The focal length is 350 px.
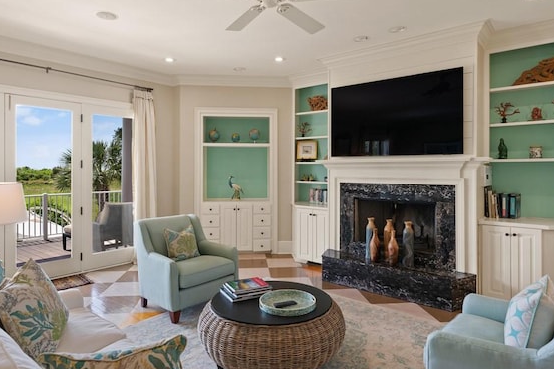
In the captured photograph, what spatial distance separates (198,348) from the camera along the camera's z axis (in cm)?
270

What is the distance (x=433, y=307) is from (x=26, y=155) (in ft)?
15.9

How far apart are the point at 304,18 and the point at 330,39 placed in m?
1.36

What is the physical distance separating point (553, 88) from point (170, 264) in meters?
4.18

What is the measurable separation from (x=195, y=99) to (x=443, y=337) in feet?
16.0

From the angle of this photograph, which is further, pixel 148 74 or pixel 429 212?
pixel 148 74

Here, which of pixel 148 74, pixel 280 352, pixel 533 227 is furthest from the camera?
pixel 148 74

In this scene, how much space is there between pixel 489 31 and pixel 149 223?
160 inches

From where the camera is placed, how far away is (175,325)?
311cm

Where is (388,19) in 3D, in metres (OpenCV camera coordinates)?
(1.09, -1.62, 3.36)

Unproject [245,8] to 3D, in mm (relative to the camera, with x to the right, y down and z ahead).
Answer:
(-290, -1634, 3190)

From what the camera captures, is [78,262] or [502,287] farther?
[78,262]

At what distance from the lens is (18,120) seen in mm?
4067

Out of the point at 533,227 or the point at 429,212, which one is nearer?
the point at 533,227

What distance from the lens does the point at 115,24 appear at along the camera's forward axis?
11.4ft

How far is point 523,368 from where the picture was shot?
1.52 metres

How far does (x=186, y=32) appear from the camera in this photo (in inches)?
146

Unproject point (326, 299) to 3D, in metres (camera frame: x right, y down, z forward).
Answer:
(0.36, 0.84, 2.56)

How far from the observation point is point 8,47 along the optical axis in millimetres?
3858

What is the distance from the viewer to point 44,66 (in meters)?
4.22

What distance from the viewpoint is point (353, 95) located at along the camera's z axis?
437cm

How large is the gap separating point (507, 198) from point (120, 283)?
4514 mm

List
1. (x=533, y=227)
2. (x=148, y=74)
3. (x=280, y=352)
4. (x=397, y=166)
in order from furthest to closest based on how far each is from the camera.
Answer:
(x=148, y=74), (x=397, y=166), (x=533, y=227), (x=280, y=352)
